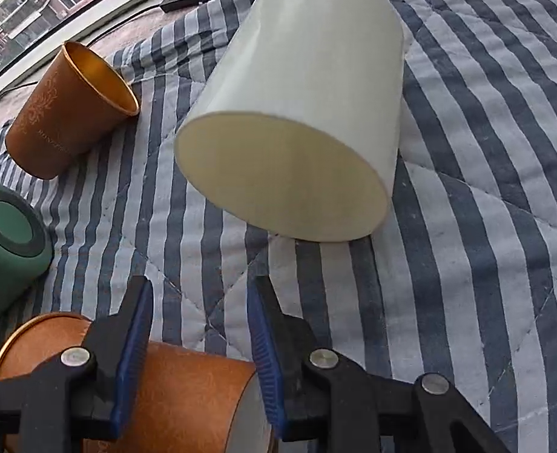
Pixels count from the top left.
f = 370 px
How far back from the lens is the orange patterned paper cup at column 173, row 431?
8.5 centimetres

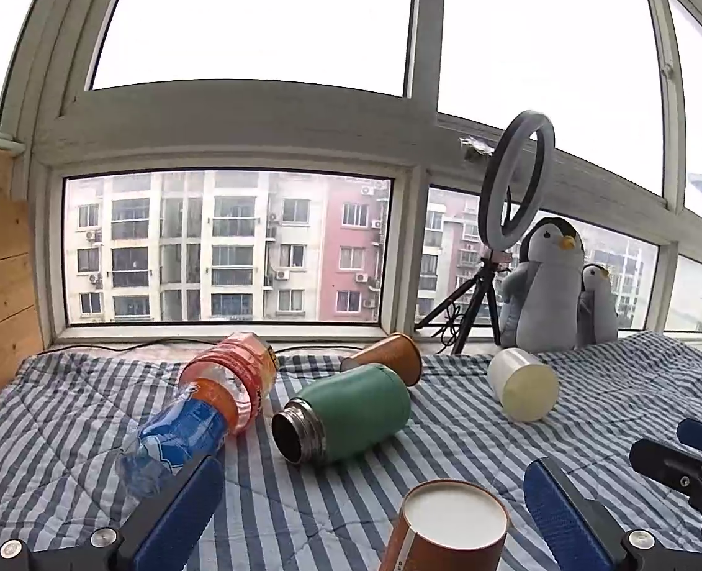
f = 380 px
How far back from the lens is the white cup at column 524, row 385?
39.6 centimetres

